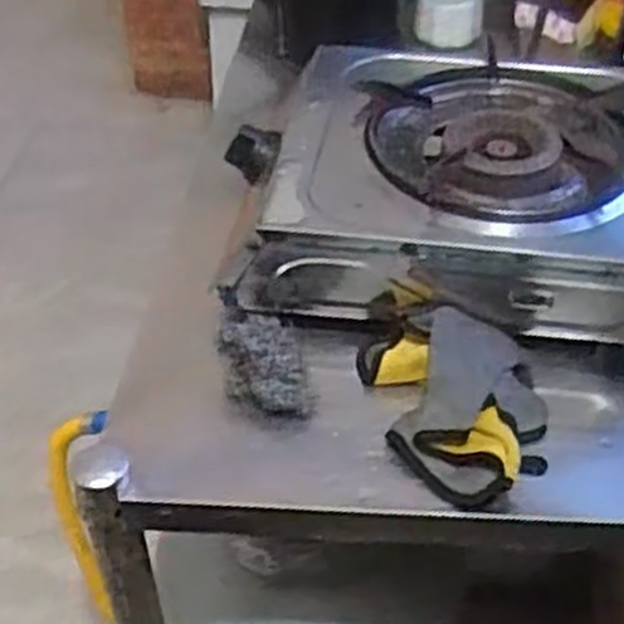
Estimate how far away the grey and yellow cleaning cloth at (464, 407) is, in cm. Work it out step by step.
Edges: (391, 278), (492, 502)
True size ~ 18.2 cm
Apparent size = sqrt((492 - 391)**2 + (502 - 278)**2) = 246 px
Focal length ~ 980 px
Distance = focal length * true size / apparent size = 980 * 18.2 / 246 = 72.5 cm
